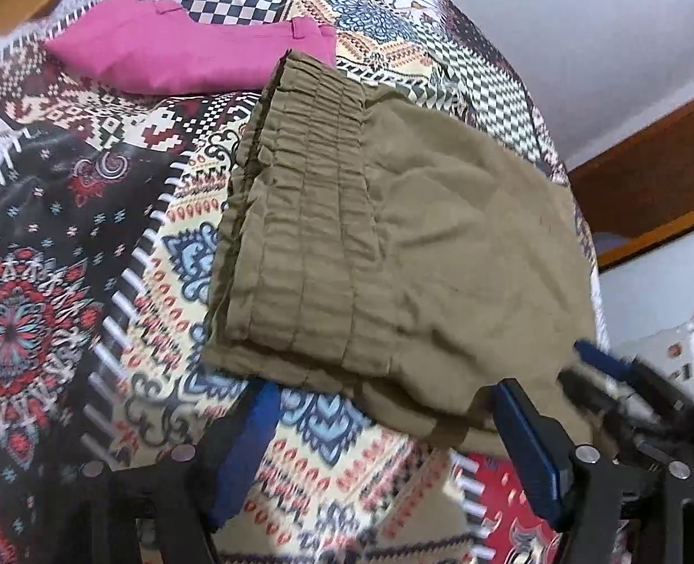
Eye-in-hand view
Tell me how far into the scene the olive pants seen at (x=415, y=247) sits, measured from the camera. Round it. 0.16 m
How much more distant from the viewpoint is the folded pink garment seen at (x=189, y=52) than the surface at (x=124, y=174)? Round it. 0.05 m
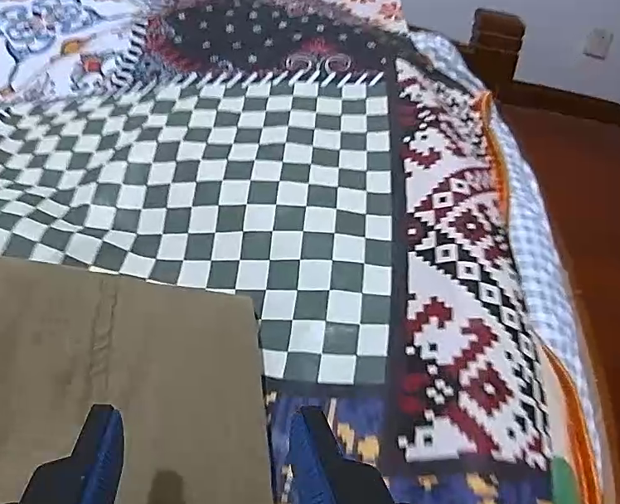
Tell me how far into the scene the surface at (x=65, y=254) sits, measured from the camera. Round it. 0.24 m
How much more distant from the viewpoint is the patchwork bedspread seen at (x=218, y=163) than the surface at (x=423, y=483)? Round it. 0.11 m
